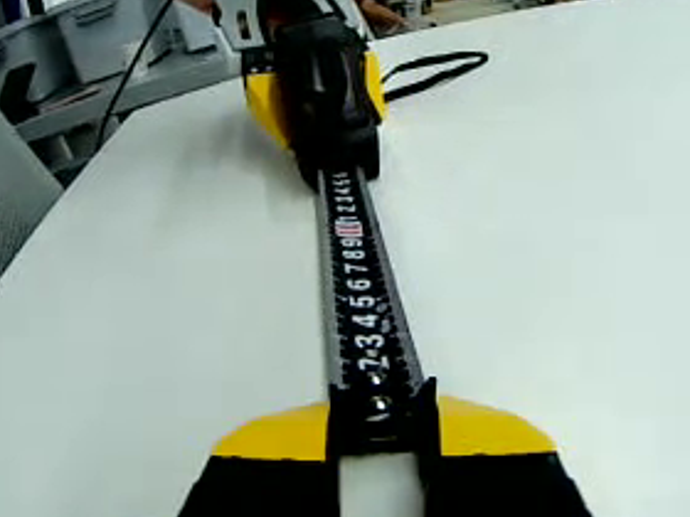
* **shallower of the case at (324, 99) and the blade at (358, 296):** the blade
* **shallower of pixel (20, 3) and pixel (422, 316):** pixel (422, 316)
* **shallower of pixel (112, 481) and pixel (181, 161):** pixel (112, 481)
